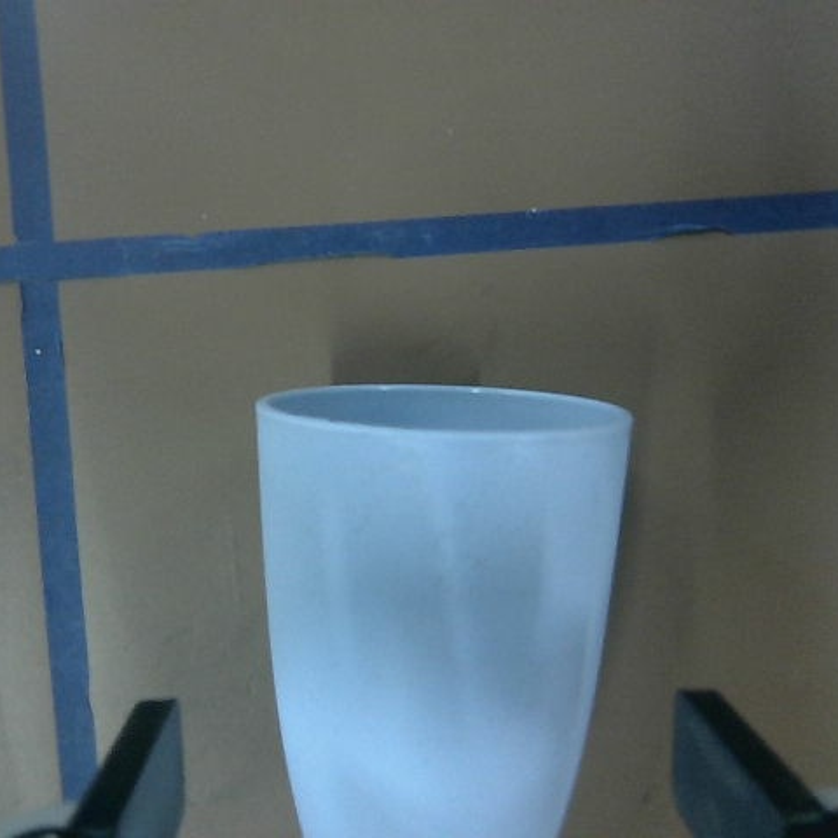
> What horizontal-and-vertical displacement aligns the gripper with the cup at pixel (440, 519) (millimeters)?
right 3 mm and up 39 mm
